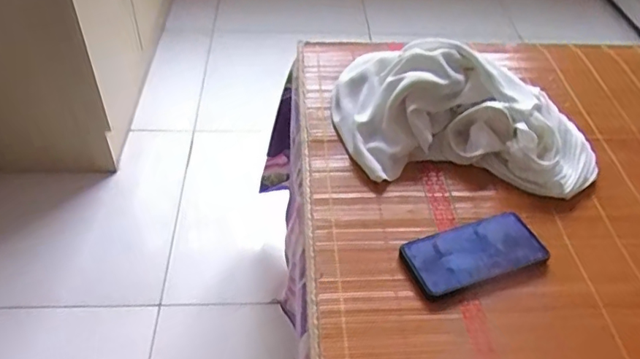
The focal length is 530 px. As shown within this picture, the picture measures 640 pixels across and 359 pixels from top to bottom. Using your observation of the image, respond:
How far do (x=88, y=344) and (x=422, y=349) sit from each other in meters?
0.913

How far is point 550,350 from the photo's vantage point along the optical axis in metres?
0.528

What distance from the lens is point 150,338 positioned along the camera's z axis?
1183mm

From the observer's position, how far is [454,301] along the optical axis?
1.838 feet

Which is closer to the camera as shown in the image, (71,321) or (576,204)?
(576,204)

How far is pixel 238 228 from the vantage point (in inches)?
59.33

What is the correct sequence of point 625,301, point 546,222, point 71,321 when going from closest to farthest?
point 625,301, point 546,222, point 71,321

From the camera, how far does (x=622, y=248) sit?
62.6 cm

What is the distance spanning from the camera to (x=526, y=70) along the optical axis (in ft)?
2.946

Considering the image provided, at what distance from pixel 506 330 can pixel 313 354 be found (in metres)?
0.200

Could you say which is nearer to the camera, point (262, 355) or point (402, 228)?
point (402, 228)

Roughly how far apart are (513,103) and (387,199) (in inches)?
8.87

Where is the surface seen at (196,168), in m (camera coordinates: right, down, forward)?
(-0.362, -0.031, 1.555)

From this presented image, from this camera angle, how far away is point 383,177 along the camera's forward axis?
2.244ft

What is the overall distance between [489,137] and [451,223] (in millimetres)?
148

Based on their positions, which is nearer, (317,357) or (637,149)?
(317,357)

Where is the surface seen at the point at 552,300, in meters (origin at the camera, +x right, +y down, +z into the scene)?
(0.251, 0.131, 0.571)

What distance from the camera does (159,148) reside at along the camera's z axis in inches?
61.62

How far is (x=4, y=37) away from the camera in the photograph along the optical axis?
1.071m

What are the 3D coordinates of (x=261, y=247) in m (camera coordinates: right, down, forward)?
(-0.163, 0.189, 1.463)

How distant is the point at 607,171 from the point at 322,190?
0.392 m

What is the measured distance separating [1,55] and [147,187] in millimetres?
499

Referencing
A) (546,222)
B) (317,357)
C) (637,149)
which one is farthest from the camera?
(637,149)
